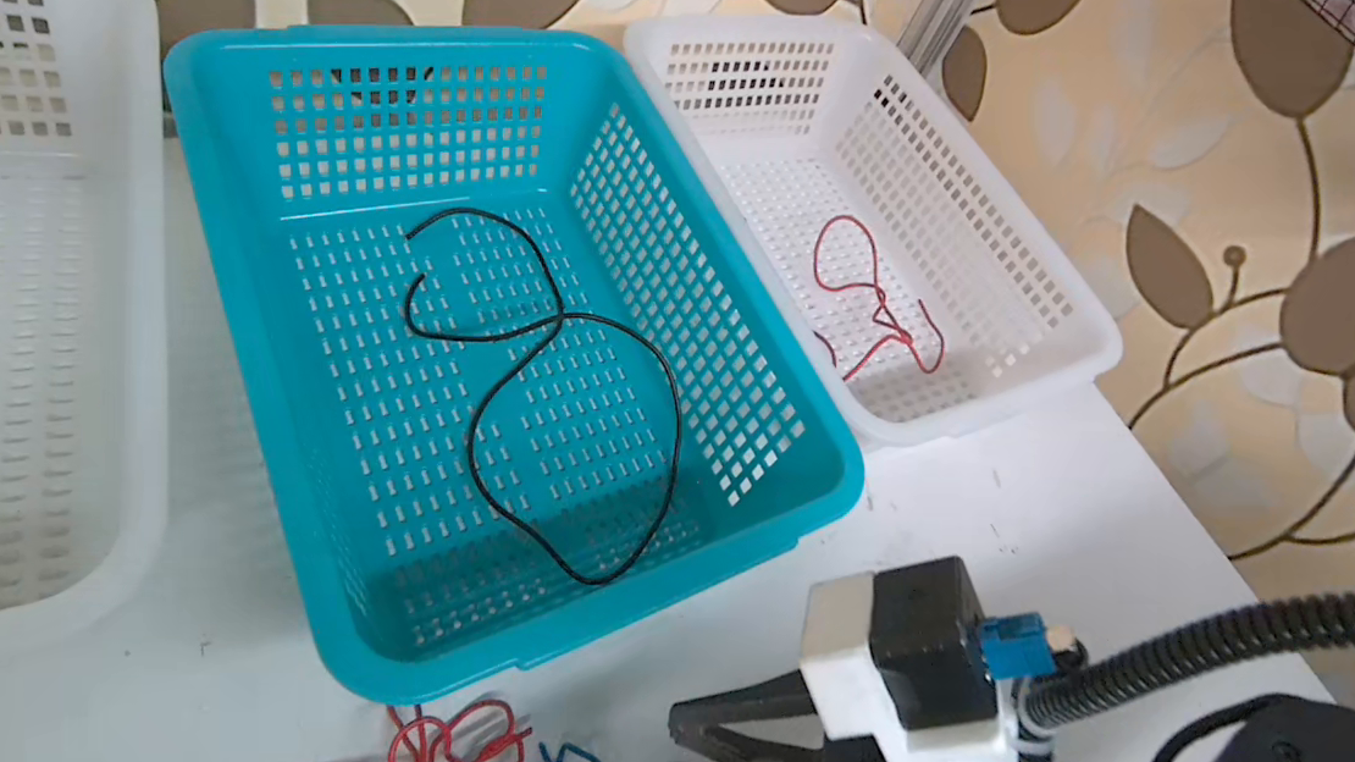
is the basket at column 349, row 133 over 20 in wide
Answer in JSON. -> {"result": false}
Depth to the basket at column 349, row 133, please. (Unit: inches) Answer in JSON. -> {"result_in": 19.4}
